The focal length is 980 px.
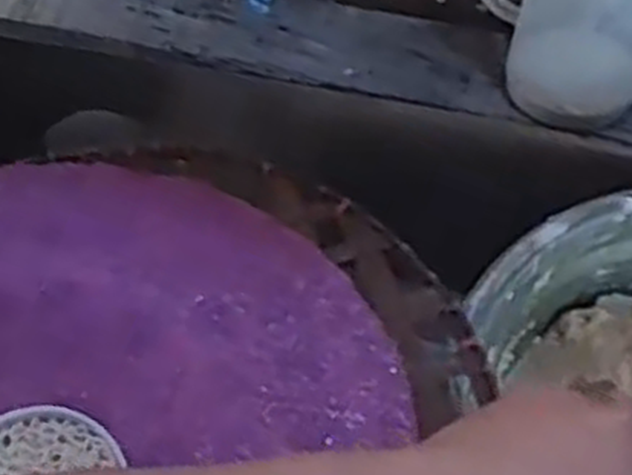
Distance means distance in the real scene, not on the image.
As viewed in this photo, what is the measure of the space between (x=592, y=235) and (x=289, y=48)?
1.061 ft

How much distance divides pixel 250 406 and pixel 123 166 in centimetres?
17.8

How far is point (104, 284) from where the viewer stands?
21.47 inches

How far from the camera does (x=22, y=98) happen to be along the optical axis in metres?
0.781

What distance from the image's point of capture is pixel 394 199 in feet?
2.419

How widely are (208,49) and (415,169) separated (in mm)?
243

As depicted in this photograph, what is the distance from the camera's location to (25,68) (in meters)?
0.763

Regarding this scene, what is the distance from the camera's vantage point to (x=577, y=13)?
2.557ft

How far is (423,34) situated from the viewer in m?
0.902

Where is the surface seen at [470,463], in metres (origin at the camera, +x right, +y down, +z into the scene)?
(0.049, 0.075, 0.359)

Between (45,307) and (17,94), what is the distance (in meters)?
0.302

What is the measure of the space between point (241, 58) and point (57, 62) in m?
0.170

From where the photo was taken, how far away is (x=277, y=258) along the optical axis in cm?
57.1

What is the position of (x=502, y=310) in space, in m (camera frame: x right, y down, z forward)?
(0.108, 0.042, 0.635)

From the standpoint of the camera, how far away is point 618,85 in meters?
0.811

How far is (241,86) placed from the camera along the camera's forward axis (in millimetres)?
719

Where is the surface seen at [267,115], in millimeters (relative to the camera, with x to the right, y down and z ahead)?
(-37, -91, 728)
